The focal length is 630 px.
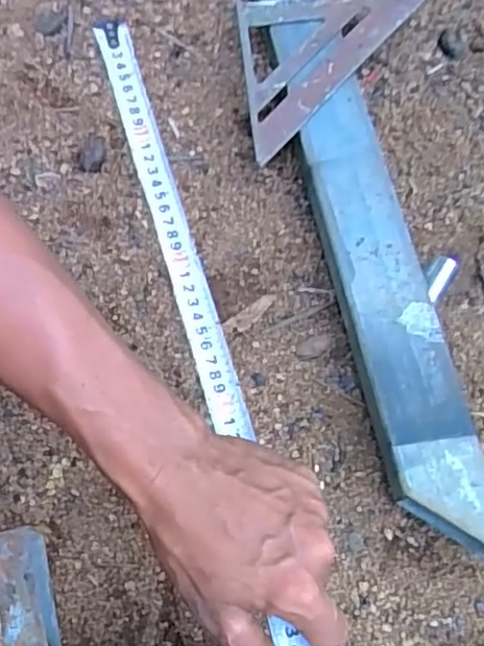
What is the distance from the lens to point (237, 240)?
543 mm

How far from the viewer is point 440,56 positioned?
0.646 m

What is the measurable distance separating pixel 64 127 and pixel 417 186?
12.36 inches

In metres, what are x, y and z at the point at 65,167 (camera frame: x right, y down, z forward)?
(-0.152, -0.131, 0.559)

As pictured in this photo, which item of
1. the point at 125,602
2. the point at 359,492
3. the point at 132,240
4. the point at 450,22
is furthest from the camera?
the point at 450,22

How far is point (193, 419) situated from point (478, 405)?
278 millimetres

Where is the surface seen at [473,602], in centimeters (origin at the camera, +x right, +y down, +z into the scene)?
(16.2, 19.6, 42.5)

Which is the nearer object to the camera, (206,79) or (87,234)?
(87,234)

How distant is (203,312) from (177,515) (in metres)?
0.142

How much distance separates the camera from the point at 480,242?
555 mm

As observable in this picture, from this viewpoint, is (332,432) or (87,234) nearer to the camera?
(332,432)

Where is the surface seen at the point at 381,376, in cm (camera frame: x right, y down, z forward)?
(9.8, 3.9, 44.7)

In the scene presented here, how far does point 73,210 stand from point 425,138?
321 millimetres

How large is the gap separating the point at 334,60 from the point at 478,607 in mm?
459

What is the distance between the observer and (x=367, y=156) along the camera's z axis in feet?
1.757

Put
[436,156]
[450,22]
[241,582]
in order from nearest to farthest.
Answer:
[241,582], [436,156], [450,22]

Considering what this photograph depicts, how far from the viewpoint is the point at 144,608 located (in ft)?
1.344

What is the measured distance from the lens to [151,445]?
295mm

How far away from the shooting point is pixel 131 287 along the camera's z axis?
1.686ft

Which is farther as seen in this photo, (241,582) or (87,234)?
(87,234)

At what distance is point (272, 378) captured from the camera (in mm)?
489

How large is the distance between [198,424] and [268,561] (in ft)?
0.246

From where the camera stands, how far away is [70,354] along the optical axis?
284 mm
